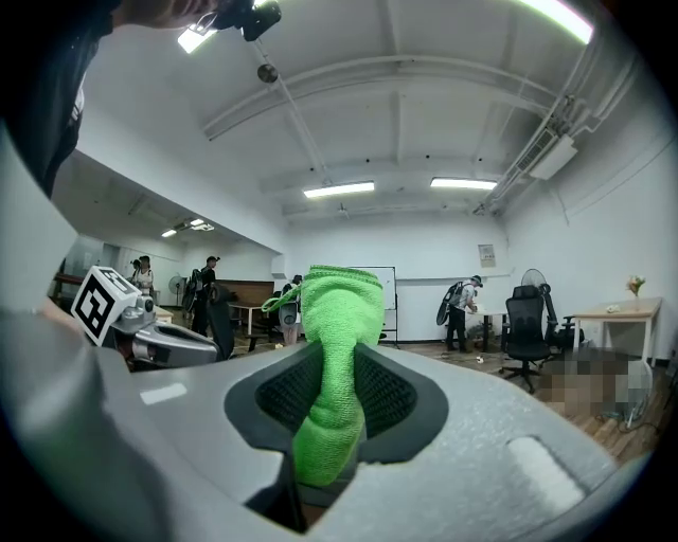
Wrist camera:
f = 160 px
For this photo, is the cloth seen at (334, 361) or the spot at (448, 244) closer to the camera?
1: the spot at (448, 244)
2: the cloth seen at (334, 361)
2
From the camera's point of view, which is nearer: the spot at (244, 265) or the spot at (285, 121)?
1: the spot at (285, 121)
2: the spot at (244, 265)
1
How far apart, point to point, are the spot at (285, 121) and the cloth seen at (334, 361)?
1: 1154 centimetres
2: 272 centimetres
3: 560 centimetres
2
If I'm looking through this camera, how far away is the spot at (265, 131)?
1: 183 centimetres
2: 395 centimetres
3: 85 centimetres
4: 39 centimetres
1
Is the spot at (380, 186) nearer the camera than the spot at (331, 366), or is it the reverse?
1: the spot at (331, 366)
2: the spot at (380, 186)
1
Depth of the spot at (214, 219) from the viewer?
1: 201 centimetres
2: 368 centimetres
1
